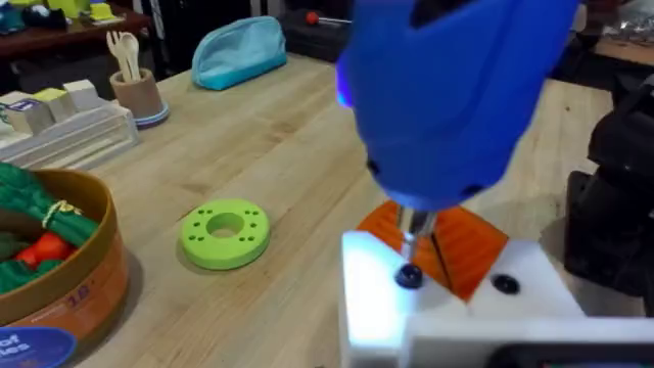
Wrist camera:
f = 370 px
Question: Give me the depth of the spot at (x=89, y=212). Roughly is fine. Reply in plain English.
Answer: Estimated at 13 inches.

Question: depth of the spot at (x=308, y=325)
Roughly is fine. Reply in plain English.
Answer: 12 inches.

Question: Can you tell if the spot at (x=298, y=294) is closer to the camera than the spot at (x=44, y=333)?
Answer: nope

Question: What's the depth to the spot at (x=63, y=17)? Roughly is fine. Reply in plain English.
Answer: I'd say 49 inches.

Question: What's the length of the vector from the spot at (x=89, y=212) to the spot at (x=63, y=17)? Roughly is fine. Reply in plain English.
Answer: Roughly 50 inches in a straight line.

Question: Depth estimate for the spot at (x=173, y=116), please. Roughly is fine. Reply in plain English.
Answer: Maybe 23 inches.

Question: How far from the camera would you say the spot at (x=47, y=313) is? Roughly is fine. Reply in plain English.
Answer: The camera is 9 inches from the spot at (x=47, y=313).

